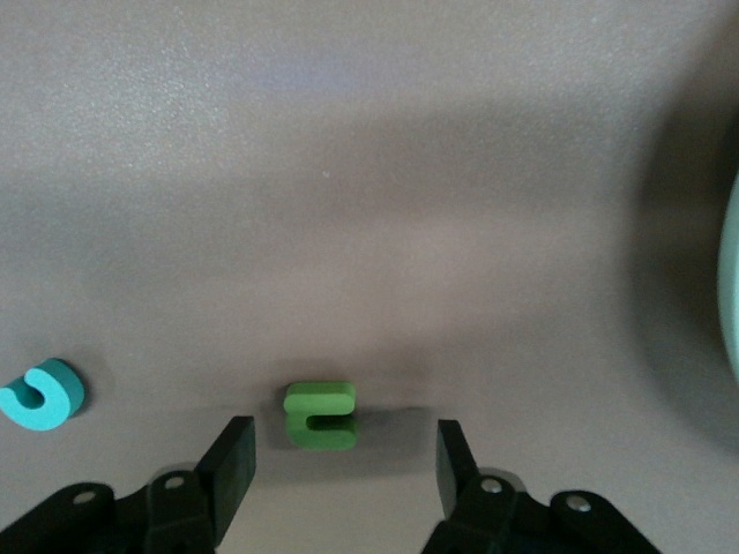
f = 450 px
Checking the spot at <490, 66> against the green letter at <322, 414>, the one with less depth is the spot at <490, 66>.
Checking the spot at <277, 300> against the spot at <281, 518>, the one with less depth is the spot at <277, 300>.
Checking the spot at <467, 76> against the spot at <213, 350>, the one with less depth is the spot at <467, 76>.
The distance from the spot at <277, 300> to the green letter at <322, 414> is 0.044m.
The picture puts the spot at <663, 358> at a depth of 0.151m.
